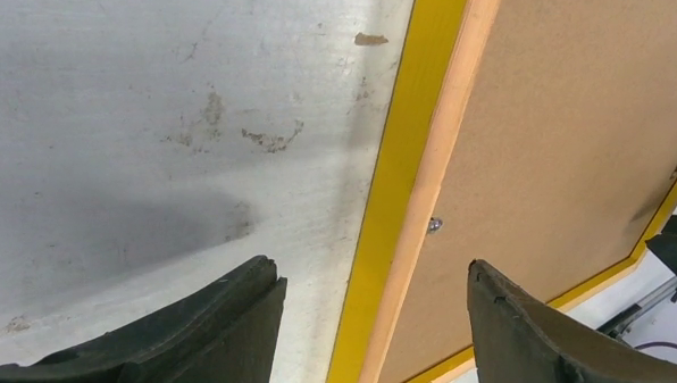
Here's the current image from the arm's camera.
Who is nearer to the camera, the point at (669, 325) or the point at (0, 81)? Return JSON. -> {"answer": "point at (0, 81)"}
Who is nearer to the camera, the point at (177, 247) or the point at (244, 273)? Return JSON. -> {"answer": "point at (244, 273)"}
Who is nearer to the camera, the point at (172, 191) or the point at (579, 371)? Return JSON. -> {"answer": "point at (579, 371)"}
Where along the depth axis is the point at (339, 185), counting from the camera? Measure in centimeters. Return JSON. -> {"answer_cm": 17.5}
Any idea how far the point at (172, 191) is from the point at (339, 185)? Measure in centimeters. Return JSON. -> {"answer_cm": 5.8}
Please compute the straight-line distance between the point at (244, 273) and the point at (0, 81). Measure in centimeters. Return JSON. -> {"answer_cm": 6.4}
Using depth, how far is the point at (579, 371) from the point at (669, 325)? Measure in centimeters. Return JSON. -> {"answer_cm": 93.6}
